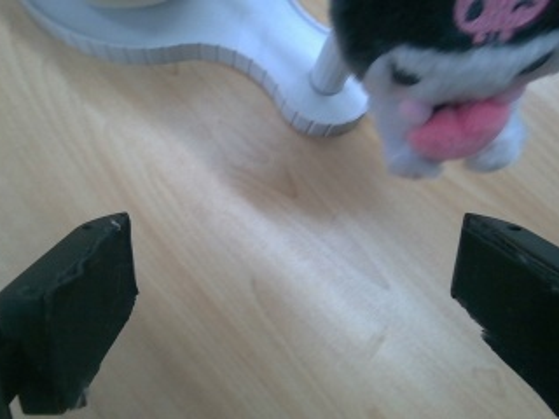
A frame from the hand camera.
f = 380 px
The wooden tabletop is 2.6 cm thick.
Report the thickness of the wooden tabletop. 2.6 cm
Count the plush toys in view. There is one plush toy.
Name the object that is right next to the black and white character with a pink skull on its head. a pale grey stand with a ridged edge
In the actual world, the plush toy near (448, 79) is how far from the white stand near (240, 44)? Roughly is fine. About 140 mm.
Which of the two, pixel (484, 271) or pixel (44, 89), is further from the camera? The more distant is pixel (44, 89).
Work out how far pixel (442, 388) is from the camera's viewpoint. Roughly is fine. It's roughly 209 mm from the lens.
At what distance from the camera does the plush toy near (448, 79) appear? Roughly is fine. Roughly 112 mm from the viewpoint.
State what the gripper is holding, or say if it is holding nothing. nothing
